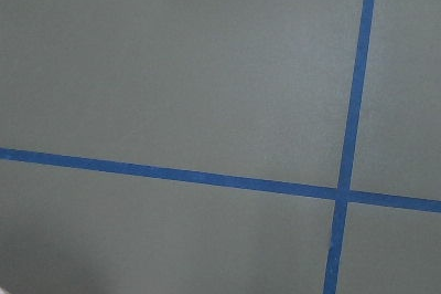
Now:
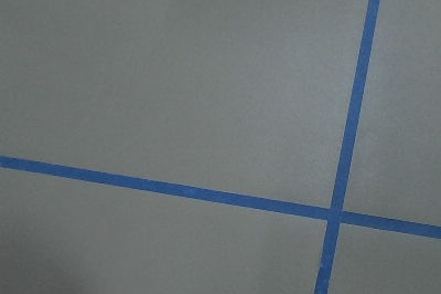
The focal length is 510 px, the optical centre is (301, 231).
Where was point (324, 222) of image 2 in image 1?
[332, 202]
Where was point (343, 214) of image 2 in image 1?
[350, 194]
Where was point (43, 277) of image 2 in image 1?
[60, 267]
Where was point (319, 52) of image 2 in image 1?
[319, 32]
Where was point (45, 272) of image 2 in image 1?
[62, 262]
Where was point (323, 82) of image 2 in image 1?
[325, 62]
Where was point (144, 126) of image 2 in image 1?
[150, 113]
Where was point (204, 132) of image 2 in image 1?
[209, 117]
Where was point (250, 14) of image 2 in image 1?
out of view
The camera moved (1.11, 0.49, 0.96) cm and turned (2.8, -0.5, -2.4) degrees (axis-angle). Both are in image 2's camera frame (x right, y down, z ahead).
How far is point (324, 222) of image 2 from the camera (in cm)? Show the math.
In image 1: (332, 202)
Lens distortion: small
Corrected for the turn = (332, 202) rotated by (-2.8, 0.5, 2.4) degrees = (337, 228)
Shift in x = 337 − 324 = 13 px
Pixels from centre = 337 − 301 = 36 px
Depth = (focal length × move right − pixels from centre × move ahead) ÷ shift = (510 × 1.11 − 36 × 0.96) ÷ 13 = (566.1 − 34.56) ÷ 13 = 531.54 ÷ 13 = 40.9 cm
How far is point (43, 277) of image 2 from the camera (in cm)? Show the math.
In image 1: (60, 267)
Lens distortion: small
Corrected for the turn = (60, 267) rotated by (-2.8, 0.5, 2.4) degrees = (63, 282)
Shift in x = 63 − 43 = 20 px
Pixels from centre = 63 − 301 = -238 px
Depth = (focal length × move right − pixels from centre × move ahead) ÷ shift = (510 × 1.11 − (-238) × 0.96) ÷ 20 = (566.1 − (-228.48)) ÷ 20 = 794.58 ÷ 20 = 39.7 cm
